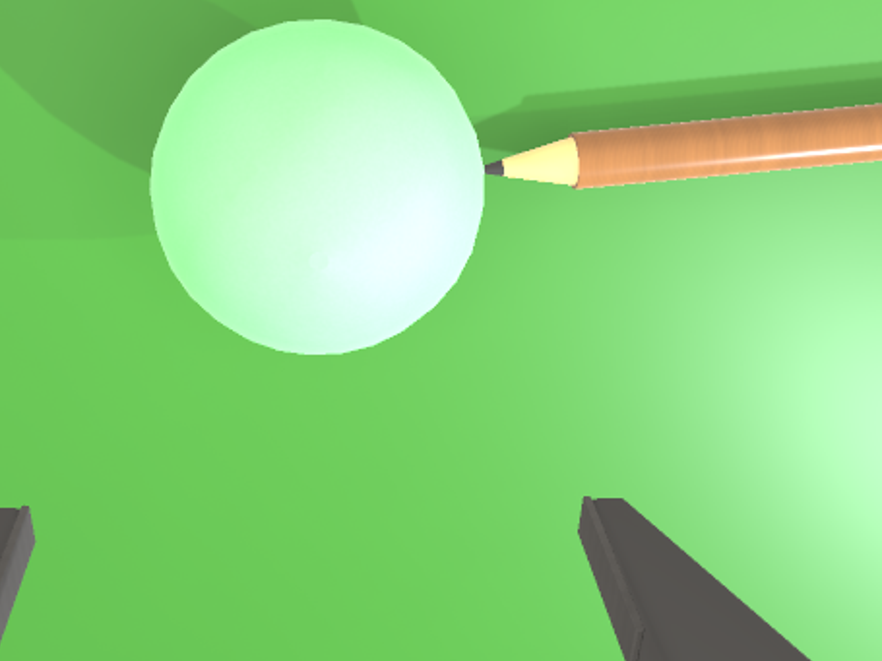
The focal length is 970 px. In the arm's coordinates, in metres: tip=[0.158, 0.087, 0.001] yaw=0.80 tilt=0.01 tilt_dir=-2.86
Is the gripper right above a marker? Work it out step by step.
Marker: pixel (782, 140)
Spot straight below the gripper: (309, 343)
Error right in the picture ≈ 0.106 m
Error up in the picture ≈ 0.023 m
Picture right, in the arm's axes = (cos(yaw), sin(yaw)) = (cos(0.80), sin(0.80)) = (0.697, 0.717)
Picture up, in the arm's axes = (-sin(yaw), cos(yaw)) = (-0.717, 0.697)
Move = error right × picture right + error up × picture up = 0.106 × (0.697, 0.717) + 0.023 × (-0.717, 0.697) = (0.057, 0.092) m
Target = tip + move = (0.158, 0.087) + (0.057, 0.092) = (0.215, 0.179) m
Distance to move = √(0.057² + 0.092²) = 0.108 m
Lined up (within 0.02 m)? 0.108 ≥ 0.02, so no
